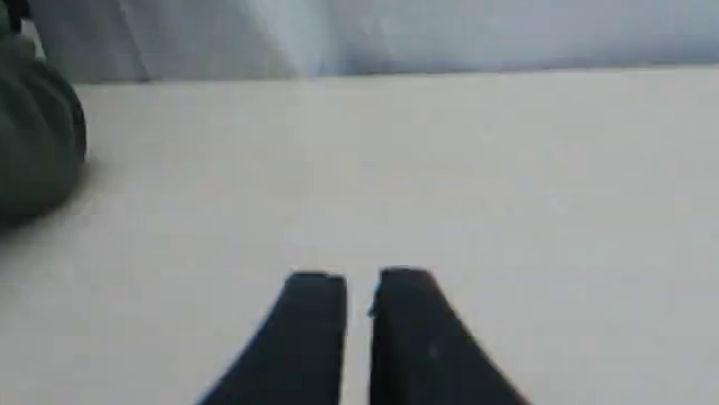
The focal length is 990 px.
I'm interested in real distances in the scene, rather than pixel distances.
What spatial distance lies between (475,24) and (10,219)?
15.08 inches

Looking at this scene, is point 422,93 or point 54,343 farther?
point 422,93

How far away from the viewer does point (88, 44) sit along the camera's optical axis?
979 mm

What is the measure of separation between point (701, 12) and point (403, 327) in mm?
645

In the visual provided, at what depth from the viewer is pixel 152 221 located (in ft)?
2.258

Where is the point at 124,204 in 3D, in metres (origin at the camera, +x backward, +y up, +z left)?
(-0.726, -0.002, 0.172)

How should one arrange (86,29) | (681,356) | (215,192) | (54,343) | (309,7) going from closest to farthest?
1. (681,356)
2. (54,343)
3. (215,192)
4. (309,7)
5. (86,29)

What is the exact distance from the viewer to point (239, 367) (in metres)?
0.092

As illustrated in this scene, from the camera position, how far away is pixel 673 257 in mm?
503

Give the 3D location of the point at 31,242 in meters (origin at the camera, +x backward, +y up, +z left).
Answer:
(-0.710, -0.028, 0.234)

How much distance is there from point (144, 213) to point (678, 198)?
363mm

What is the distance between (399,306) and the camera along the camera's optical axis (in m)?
0.106

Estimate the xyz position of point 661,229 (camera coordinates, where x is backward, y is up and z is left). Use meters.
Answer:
(-0.526, -0.014, -0.158)

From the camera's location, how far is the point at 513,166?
626 millimetres

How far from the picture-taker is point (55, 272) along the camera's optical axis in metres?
0.658

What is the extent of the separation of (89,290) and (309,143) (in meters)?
0.199

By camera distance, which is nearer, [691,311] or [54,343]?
[691,311]

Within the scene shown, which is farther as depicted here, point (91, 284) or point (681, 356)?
point (91, 284)

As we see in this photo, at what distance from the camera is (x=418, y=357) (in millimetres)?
94

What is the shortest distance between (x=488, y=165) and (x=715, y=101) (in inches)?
5.89

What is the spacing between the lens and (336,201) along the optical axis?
64.6 centimetres

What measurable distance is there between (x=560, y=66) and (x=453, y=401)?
0.695 m

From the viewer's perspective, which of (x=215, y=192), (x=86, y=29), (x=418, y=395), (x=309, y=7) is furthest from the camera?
(x=86, y=29)
